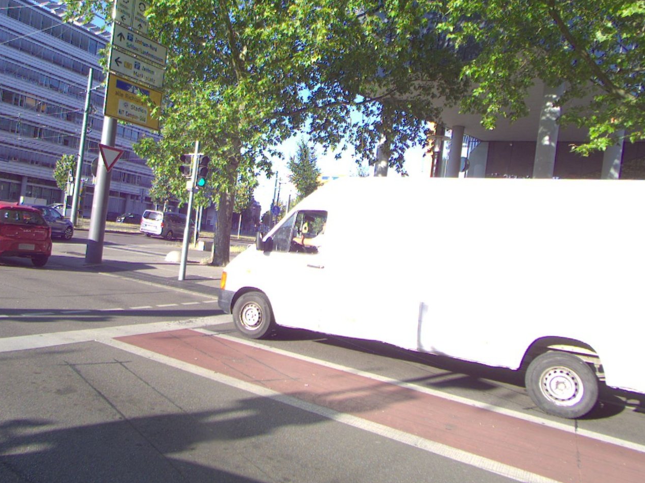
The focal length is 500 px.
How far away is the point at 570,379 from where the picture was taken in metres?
5.86

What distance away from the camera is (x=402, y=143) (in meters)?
20.2

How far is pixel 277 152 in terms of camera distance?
15846 mm

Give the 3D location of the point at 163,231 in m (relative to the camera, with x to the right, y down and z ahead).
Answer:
(-10.46, -0.62, 32.11)

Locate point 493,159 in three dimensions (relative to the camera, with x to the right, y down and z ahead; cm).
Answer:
(1271, -597, 3993)

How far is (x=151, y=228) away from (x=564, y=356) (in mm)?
29621

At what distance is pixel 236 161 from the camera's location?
17159mm

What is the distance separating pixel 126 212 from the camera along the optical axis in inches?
3004

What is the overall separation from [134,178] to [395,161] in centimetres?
6344

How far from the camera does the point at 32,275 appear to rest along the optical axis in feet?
34.8

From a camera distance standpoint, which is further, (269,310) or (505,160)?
(505,160)

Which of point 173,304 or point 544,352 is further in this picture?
point 173,304

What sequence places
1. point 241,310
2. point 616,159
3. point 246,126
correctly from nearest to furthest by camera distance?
1. point 241,310
2. point 246,126
3. point 616,159

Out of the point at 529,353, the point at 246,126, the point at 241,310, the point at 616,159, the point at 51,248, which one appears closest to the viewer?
the point at 529,353

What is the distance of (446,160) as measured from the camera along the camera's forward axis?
41.3 metres

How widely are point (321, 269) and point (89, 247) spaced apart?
1637 centimetres

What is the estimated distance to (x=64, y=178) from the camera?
45742 millimetres

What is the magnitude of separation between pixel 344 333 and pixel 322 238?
1339mm

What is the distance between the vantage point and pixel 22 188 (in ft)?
197

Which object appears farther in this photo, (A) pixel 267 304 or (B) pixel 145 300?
(B) pixel 145 300

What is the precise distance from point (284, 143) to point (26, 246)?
7623mm

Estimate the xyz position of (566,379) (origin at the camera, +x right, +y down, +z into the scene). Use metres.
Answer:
(2.63, 1.44, 5.90)

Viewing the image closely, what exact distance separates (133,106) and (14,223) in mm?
5116
